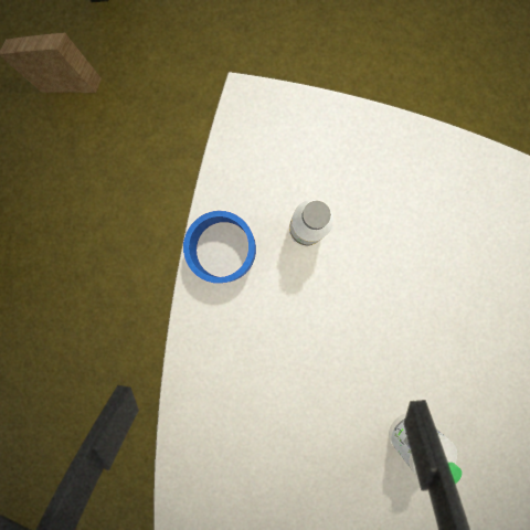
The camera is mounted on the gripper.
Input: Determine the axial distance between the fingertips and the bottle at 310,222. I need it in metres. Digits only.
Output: 0.29
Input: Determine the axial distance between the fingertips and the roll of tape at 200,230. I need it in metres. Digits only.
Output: 0.37
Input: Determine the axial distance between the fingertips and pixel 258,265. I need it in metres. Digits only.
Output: 0.38
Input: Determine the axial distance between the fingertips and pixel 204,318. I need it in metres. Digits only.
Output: 0.34
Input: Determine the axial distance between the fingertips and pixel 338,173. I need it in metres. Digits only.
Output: 0.44
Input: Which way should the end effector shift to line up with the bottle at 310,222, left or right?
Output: right
